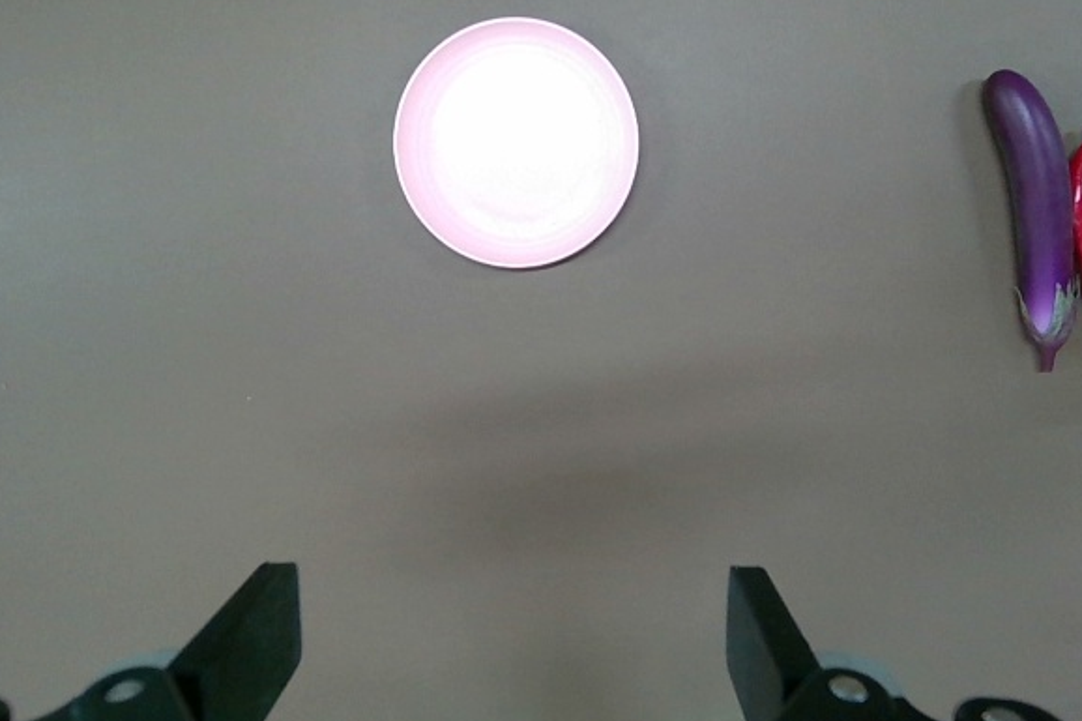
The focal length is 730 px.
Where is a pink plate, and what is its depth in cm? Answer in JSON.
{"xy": [515, 132], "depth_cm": 59.5}
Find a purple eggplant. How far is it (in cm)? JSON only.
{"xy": [1019, 117], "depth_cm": 55.4}
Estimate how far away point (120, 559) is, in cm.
66.7
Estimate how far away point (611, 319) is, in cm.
62.3
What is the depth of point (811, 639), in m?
0.66
